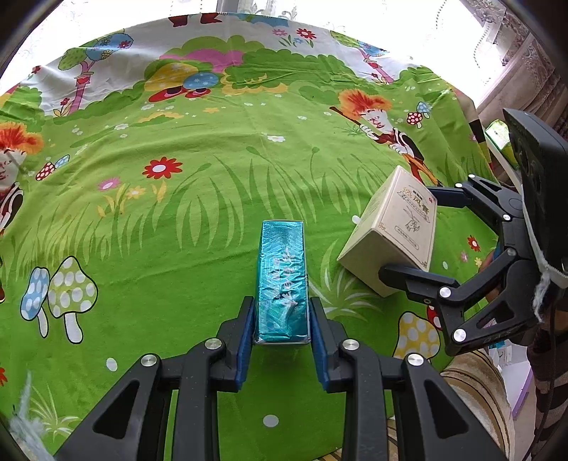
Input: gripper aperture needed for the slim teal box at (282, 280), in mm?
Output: 25 millimetres
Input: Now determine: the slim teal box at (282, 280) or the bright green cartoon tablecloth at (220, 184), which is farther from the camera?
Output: The bright green cartoon tablecloth
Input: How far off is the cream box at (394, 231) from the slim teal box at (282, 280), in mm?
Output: 78 millimetres
